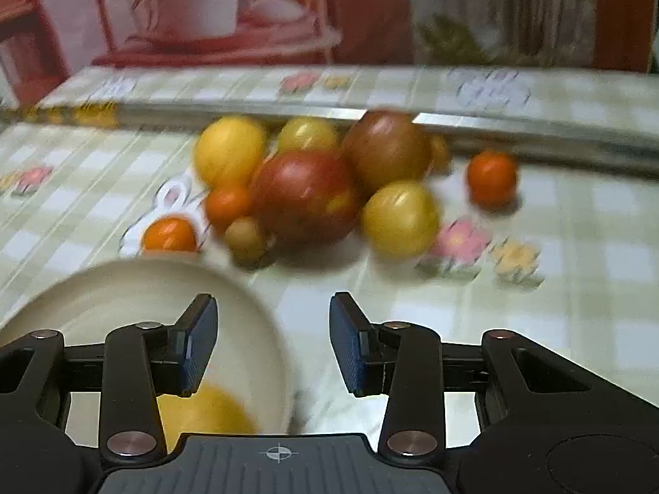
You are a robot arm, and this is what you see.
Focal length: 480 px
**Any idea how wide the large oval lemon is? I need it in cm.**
6.0 cm

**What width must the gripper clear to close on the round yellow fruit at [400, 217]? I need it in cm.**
5.2 cm

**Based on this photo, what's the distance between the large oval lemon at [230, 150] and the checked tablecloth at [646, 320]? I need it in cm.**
33.0 cm

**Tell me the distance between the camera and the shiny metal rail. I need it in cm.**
32.9 cm

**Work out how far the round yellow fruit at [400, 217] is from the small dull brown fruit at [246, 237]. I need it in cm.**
10.6 cm

